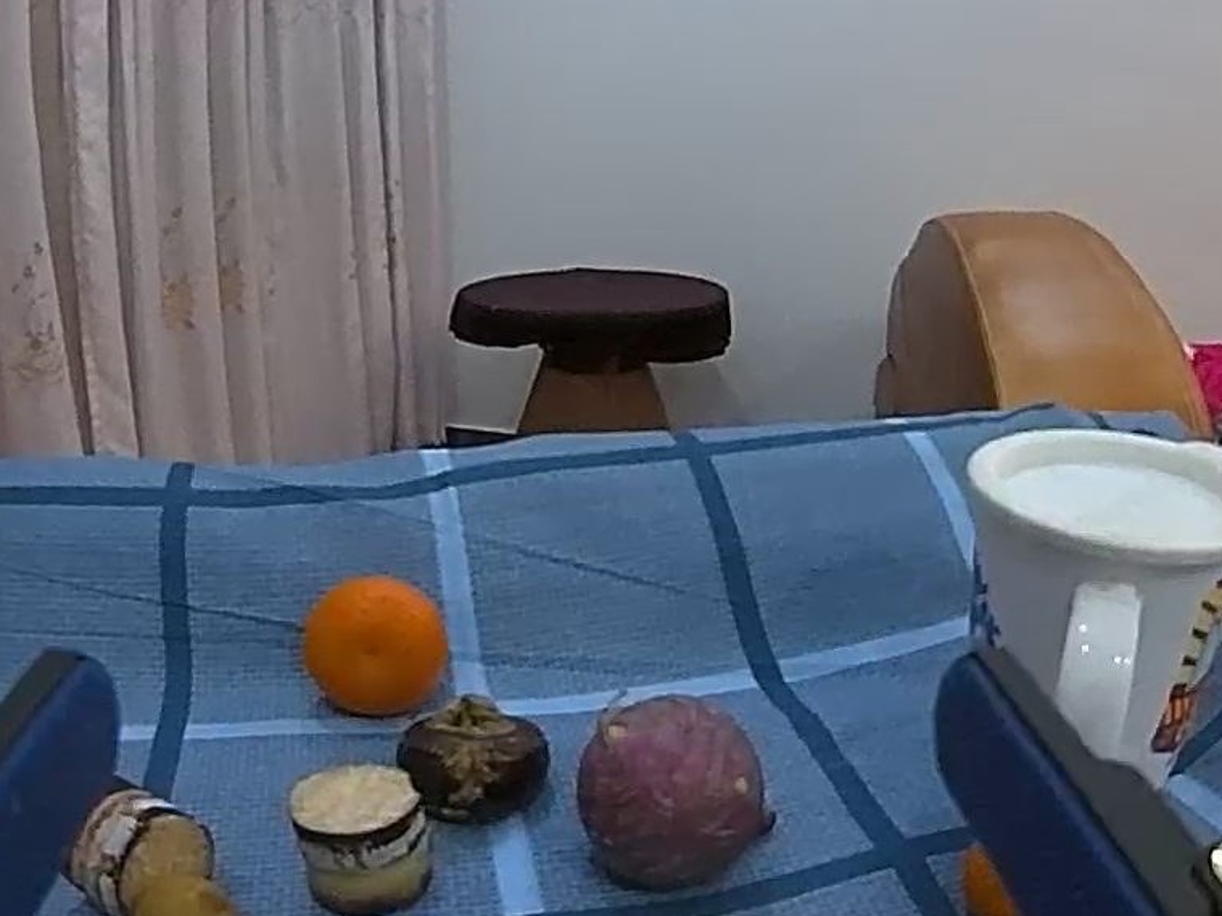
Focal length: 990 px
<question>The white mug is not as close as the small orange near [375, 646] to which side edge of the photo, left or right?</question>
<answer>left</answer>
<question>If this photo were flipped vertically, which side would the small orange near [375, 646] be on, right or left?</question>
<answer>left</answer>
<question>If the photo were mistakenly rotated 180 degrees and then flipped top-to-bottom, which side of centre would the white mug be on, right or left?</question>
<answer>left</answer>
